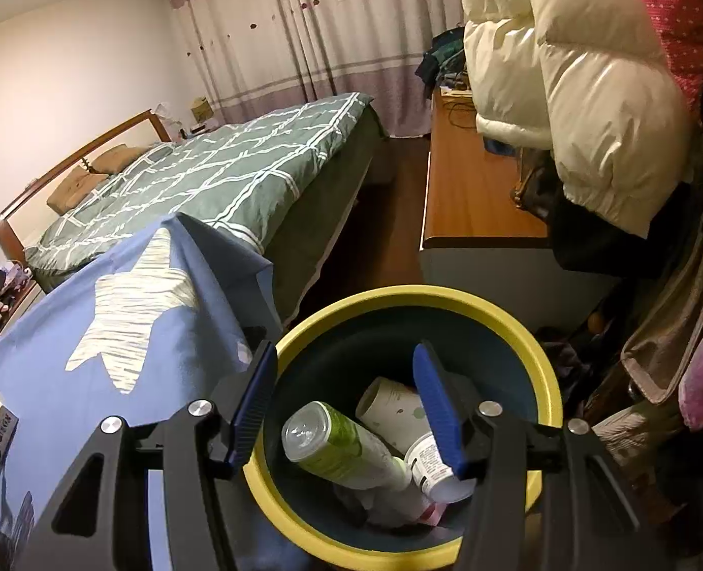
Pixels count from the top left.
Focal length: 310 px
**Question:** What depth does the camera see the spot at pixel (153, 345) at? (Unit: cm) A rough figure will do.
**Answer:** About 23 cm.

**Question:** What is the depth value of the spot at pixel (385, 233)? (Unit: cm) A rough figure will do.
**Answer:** About 168 cm.

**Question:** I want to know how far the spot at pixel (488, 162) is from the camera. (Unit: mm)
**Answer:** About 711 mm.

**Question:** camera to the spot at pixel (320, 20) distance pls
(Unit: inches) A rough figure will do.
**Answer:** About 79 in.

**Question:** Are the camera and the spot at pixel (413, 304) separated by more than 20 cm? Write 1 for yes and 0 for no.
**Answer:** 1

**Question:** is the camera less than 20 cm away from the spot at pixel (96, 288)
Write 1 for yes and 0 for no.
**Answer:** 0

